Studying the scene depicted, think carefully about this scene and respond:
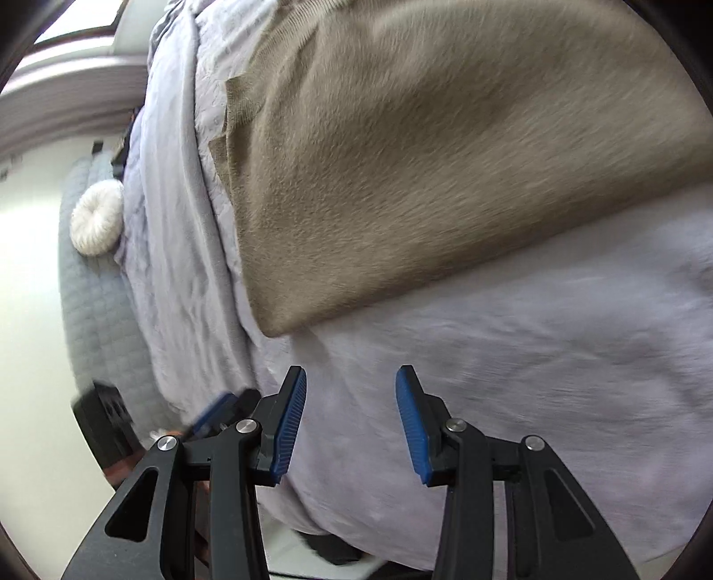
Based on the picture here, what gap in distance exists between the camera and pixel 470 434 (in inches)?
2.68

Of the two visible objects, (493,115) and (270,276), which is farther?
(270,276)

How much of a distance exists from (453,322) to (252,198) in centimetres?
17.9

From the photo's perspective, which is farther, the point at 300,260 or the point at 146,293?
the point at 146,293

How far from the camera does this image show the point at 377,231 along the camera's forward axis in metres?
0.13

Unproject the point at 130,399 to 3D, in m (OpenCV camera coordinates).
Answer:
(-0.966, 0.420, 0.864)

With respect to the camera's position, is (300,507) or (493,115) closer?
(493,115)

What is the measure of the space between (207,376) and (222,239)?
0.780ft

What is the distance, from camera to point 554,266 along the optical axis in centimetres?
7.6

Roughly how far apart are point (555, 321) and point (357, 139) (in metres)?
0.13

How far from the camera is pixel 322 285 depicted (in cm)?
15.9

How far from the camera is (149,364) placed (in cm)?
94.9

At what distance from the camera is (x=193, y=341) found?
39.5 cm

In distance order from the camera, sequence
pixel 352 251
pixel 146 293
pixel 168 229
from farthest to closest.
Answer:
1. pixel 146 293
2. pixel 168 229
3. pixel 352 251

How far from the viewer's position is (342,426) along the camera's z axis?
0.18 m

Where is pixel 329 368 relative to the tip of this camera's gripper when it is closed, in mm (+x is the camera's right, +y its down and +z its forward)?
(-15, 6, 47)

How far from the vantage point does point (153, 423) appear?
0.91 m

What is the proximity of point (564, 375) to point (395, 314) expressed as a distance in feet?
0.27

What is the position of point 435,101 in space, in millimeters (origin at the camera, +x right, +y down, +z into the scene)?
(37, -89, 92)

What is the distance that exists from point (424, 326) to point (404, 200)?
57 millimetres

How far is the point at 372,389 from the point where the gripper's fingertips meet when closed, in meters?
0.03

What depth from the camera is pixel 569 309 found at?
0.07 metres

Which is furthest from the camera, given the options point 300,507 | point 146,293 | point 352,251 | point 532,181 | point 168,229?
point 146,293

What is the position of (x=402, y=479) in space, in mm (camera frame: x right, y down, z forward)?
(33, 113, 148)

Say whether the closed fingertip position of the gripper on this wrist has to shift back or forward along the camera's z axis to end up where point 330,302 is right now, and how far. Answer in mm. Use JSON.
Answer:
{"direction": "forward", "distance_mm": 26}

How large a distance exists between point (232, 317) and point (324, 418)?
0.527ft

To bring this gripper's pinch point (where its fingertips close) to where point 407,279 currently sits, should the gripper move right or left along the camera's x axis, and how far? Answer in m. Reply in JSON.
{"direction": "right", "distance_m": 0.024}
